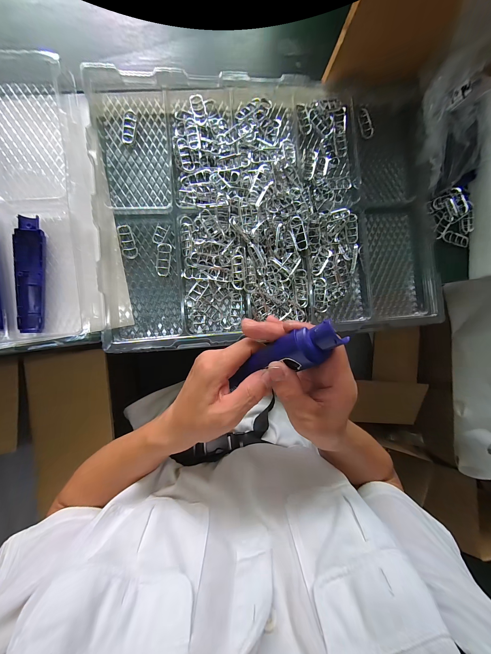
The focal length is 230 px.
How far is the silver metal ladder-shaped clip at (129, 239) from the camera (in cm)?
36.5
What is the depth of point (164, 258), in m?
0.37
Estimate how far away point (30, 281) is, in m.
0.34
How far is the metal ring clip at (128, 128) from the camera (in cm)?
36.9
